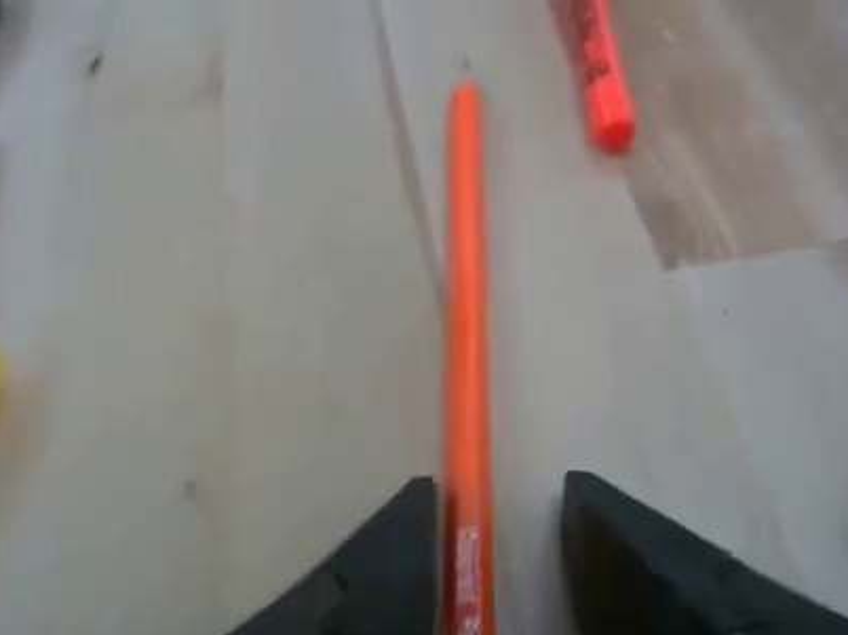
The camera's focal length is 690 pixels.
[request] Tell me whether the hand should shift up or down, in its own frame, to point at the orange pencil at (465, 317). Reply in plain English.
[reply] Go up.
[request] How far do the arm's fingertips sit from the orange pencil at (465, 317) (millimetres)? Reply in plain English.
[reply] Approximately 30 millimetres.
